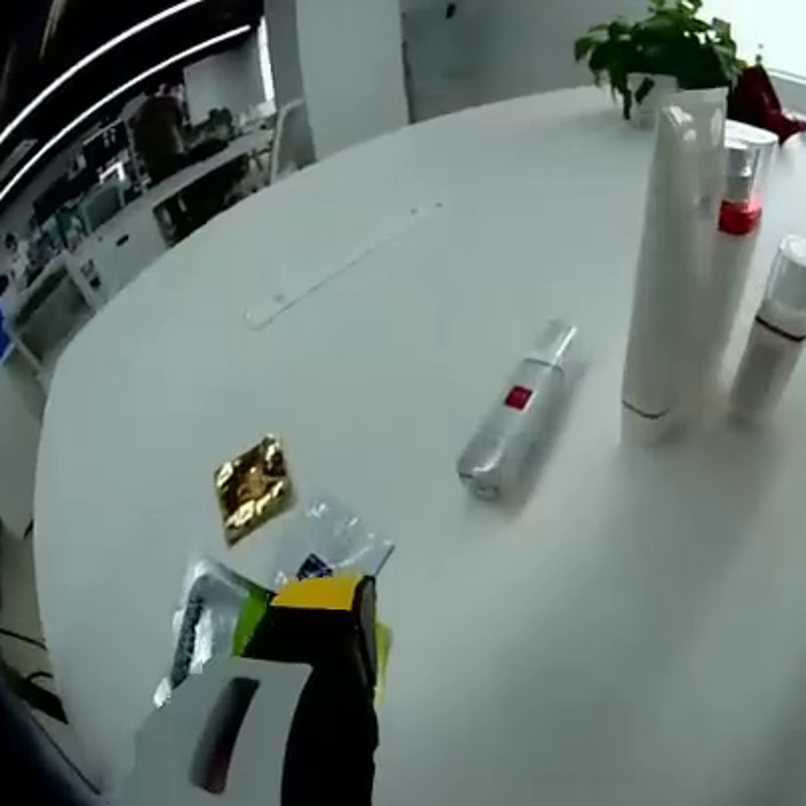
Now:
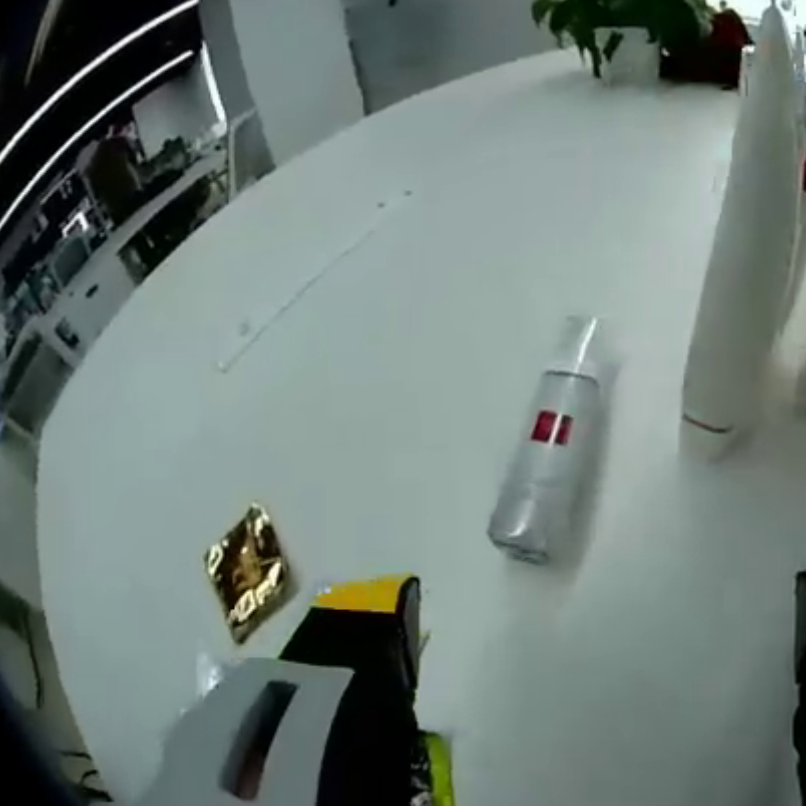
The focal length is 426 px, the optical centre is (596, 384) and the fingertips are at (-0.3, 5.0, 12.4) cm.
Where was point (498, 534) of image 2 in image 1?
[466, 468]
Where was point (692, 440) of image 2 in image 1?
[631, 424]
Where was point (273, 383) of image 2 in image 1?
[299, 344]
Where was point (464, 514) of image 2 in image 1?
[440, 458]
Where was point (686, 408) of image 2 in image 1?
[624, 394]
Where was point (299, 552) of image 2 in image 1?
[299, 475]
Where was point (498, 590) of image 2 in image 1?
[457, 517]
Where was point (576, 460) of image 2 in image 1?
[534, 426]
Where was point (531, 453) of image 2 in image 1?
[503, 414]
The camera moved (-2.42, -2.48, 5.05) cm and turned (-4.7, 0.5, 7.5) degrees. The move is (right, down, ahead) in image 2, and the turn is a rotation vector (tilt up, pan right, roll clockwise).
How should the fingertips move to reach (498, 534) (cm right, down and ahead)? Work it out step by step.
Same point in image 1: (466, 468)
Lens distortion: small
Corrected for the turn = (466, 468) rotated by (4.7, -0.5, -7.5) degrees = (473, 449)
Shift in y = 449 - 534 = -85 px
Pixels from centre = 449 - 384 = 65 px
Depth = (focal length × move down - pixels from centre × move ahead) / shift = (426 × (-2.48) - 65 × 5.05) / (-85) = (-1056.48 - 328.25) / (-85) = -1384.73 / (-85) = 16.3 cm
Right of the camera ≈ -4.0 cm
Down from the camera ≈ 6.2 cm
From the fingertips = (right, down, depth) - fingertips = (-4.0, 6.2, 16.3) - (-0.3, 5.0, 12.4) = (-3.7, 1.2, 3.9) cm
If I closed now, would that point be between the fingertips? no
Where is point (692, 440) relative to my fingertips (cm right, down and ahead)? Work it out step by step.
Same point in image 1: (631, 424)
Lens distortion: small
Corrected for the turn = (631, 424) rotated by (4.7, -0.5, -7.5) degrees = (630, 384)
Shift in x = 630 - 692 = -62 px
Pixels from centre = 630 - 596 = 34 px
Depth = (focal length × move right - pixels from centre × move ahead) / shift = (426 × (-2.42) - 34 × 5.05) / (-62) = (-1030.92 - 171.7) / (-62) = -1202.62 / (-62) = 19.4 cm
Right of the camera = (x - centre x) × depth / focal length = (692 - 596) × 19.4 / 426 = 4.4 cm
Down from the camera = (y - centre y) × depth / focal length = (440 - 384) × 19.4 / 426 = 2.6 cm
From the fingertips = (right, down, depth) - fingertips = (4.4, 2.6, 19.4) - (-0.3, 5.0, 12.4) = (4.7, -2.4, 7.0) cm
If I closed now, would that point be between the fingertips? no
